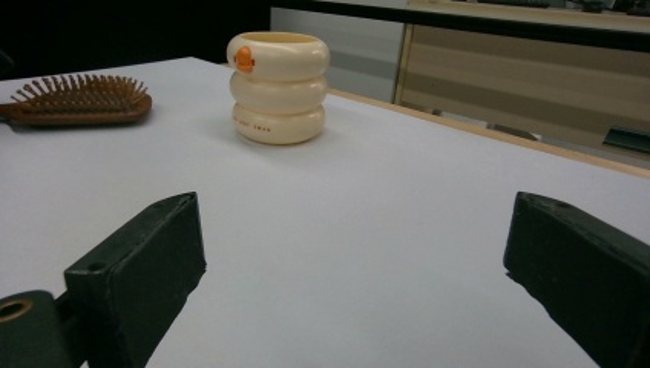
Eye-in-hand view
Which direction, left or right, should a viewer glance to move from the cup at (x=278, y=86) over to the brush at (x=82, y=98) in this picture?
left
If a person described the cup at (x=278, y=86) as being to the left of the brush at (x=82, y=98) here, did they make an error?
yes
